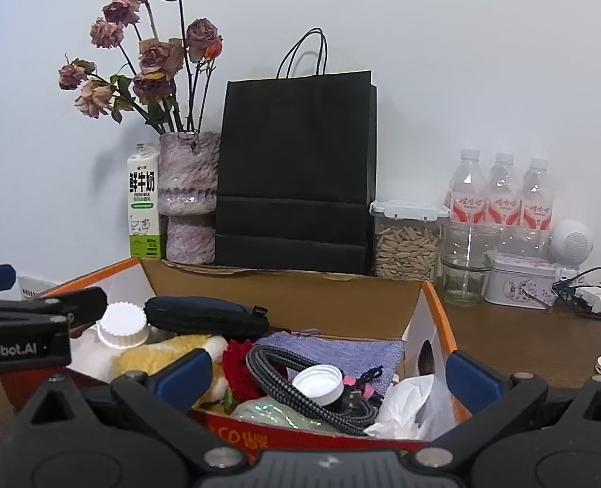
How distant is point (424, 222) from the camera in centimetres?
51.1

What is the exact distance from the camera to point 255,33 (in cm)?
64.5

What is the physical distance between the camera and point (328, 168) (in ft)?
1.768

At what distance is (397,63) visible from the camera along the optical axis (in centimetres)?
57.9

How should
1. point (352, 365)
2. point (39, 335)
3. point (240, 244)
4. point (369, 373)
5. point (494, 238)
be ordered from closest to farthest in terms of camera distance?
point (39, 335) → point (369, 373) → point (352, 365) → point (494, 238) → point (240, 244)

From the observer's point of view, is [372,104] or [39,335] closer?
[39,335]

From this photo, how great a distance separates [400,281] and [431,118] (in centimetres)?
37.6

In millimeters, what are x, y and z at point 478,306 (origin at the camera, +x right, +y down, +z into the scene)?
(252, 88, 462)

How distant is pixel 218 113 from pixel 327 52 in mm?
250

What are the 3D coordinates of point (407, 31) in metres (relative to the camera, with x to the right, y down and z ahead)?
(0.188, -0.398, 0.559)

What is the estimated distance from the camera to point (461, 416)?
0.136m

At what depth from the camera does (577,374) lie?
265mm

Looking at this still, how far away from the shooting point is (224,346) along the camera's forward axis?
0.252 metres

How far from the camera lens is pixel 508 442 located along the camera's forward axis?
0.051 meters

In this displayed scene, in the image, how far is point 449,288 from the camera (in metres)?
0.487

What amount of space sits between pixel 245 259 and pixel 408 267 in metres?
0.268

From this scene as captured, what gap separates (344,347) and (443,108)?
476mm

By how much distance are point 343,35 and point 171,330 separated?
597 millimetres

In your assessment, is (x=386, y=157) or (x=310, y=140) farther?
(x=386, y=157)

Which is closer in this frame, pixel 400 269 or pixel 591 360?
pixel 591 360

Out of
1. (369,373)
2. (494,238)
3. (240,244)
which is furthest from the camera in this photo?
(240,244)

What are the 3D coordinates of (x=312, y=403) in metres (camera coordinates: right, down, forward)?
(0.005, 0.081, 0.171)

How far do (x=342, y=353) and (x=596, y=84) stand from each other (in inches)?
26.74
